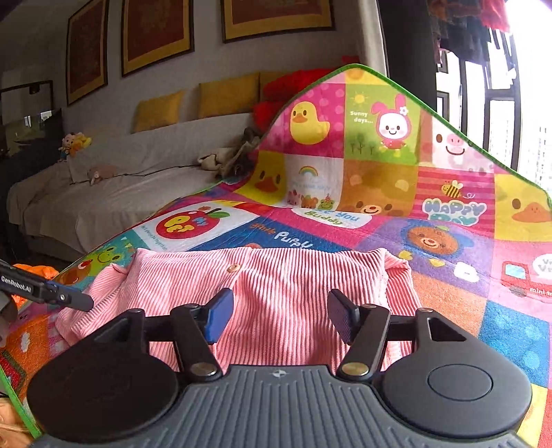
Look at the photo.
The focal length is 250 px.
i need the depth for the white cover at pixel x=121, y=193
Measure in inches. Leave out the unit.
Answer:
42.1
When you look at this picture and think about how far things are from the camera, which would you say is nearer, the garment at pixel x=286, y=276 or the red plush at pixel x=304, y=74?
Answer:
garment
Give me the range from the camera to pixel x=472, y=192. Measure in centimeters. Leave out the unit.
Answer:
44.4
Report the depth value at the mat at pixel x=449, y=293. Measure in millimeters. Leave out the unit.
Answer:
241
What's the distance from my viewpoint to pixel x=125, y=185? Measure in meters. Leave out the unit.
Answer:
1.213
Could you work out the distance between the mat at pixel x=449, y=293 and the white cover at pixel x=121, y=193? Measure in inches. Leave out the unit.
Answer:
51.0
